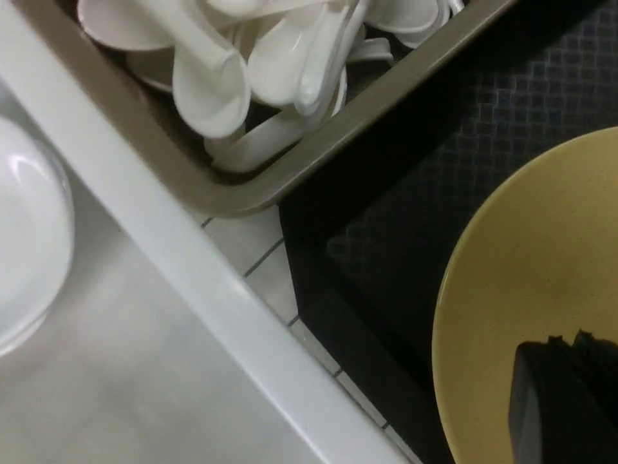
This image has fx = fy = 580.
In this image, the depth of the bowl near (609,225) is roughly 32.0 centimeters.
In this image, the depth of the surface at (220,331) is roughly 20.5 centimeters.
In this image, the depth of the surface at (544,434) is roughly 8.4 centimeters.
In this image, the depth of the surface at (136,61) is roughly 33.4 centimeters.
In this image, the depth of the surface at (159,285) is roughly 35.1 centimeters.
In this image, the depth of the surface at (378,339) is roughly 31.4 centimeters.
